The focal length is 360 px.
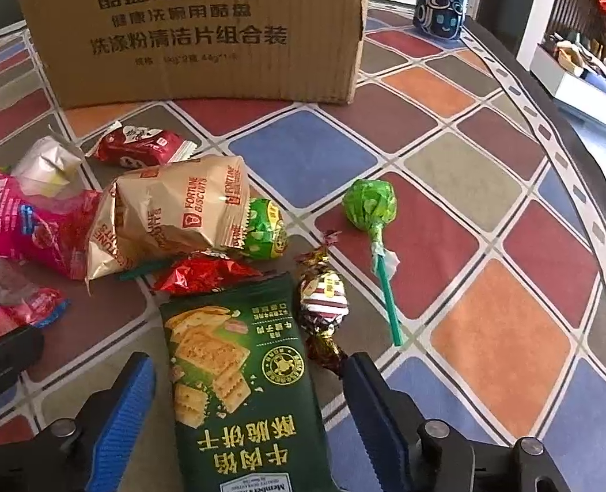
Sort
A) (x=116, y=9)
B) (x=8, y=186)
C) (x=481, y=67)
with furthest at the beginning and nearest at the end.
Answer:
(x=481, y=67)
(x=116, y=9)
(x=8, y=186)

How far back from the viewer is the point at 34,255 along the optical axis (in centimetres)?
13.6

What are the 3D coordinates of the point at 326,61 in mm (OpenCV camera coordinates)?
(18, -117, 205)

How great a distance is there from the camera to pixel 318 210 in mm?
177

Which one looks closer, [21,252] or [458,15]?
[21,252]

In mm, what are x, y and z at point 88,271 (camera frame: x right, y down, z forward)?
(-82, 9, 118)

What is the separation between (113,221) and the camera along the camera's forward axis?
12.2cm

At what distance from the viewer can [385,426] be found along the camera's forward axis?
3.11 inches

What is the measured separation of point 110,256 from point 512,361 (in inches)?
7.02

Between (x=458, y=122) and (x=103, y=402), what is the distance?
0.901ft

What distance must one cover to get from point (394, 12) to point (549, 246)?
404mm

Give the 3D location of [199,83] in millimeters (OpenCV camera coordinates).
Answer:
(-68, -113, 220)

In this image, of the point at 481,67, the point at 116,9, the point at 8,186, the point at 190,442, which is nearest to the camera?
the point at 190,442

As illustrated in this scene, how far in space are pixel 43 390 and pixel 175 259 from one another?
0.083 m

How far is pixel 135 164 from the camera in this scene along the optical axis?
18.3cm

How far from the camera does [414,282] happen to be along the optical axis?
0.514 feet

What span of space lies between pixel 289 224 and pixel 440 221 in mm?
81

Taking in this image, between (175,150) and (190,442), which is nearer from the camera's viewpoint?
(190,442)

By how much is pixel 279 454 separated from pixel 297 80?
0.700 ft

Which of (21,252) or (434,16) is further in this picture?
(434,16)

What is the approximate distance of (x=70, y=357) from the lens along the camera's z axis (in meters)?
0.121

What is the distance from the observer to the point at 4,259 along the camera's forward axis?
12.9 cm

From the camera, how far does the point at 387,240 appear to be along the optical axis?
0.169 m
